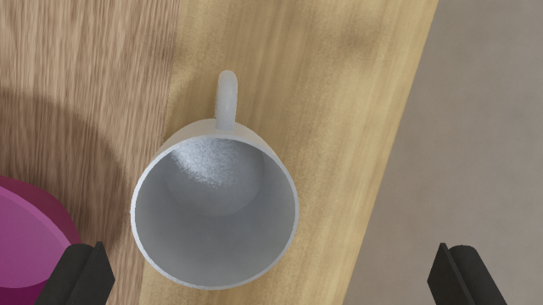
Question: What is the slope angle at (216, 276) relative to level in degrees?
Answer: 90 deg.

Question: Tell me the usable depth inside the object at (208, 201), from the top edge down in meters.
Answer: 0.084 metres.

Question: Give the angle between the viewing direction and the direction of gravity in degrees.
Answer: 16 deg.

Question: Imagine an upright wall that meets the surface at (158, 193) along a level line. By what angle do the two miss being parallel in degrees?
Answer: 6 deg.

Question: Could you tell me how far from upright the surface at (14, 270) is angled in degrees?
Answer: 90 deg.

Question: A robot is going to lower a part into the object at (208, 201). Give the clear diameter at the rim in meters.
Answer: 0.082 metres.

